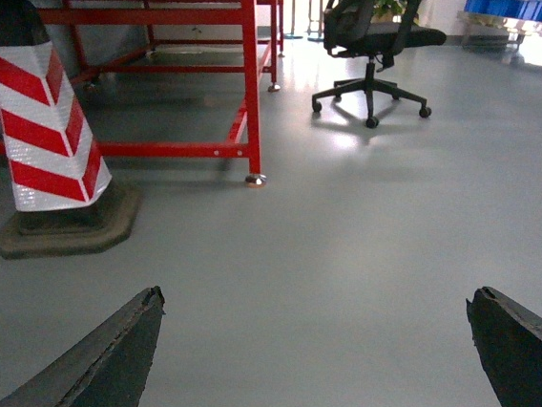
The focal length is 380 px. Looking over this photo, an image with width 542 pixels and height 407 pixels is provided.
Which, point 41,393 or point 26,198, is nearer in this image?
point 41,393

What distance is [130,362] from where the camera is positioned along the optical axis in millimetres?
85

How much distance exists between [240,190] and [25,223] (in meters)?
0.653

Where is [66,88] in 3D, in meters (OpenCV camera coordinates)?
(-0.550, -0.309, 1.040)

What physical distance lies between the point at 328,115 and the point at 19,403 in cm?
213.4

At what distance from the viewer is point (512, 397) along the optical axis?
81 mm

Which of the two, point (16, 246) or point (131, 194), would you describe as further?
point (131, 194)

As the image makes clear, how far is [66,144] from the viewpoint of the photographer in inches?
39.60

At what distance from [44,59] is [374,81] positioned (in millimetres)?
1633

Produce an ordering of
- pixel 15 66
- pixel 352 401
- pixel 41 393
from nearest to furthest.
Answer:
pixel 41 393, pixel 352 401, pixel 15 66

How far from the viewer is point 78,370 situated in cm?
7.1

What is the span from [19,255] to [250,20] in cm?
91.2

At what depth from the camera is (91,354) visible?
75 mm

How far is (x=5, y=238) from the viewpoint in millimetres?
1071

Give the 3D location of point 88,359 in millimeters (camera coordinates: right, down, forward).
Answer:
(-35, 30, 73)

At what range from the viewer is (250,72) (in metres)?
1.202

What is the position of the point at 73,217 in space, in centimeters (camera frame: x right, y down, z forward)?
(-55.3, 4.0, 108.1)

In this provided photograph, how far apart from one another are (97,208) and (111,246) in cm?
12.1

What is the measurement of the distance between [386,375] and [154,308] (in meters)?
0.745

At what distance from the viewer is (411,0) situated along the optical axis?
1.702 metres

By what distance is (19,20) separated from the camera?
2.926 ft

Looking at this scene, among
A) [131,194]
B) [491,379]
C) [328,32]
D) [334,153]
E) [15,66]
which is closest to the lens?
[491,379]

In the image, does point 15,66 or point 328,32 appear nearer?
point 15,66
